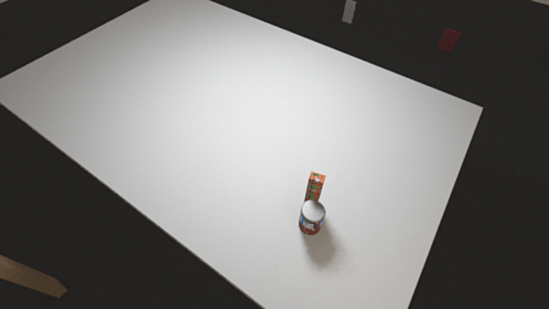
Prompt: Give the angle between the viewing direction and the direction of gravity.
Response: 36 deg.

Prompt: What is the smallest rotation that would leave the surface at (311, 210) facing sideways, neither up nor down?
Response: 90 deg.

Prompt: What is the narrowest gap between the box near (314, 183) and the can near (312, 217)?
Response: 0.8 inches.

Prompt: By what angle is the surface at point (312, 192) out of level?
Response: 90 deg.

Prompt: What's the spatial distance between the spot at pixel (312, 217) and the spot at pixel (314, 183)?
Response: 3.9 inches.

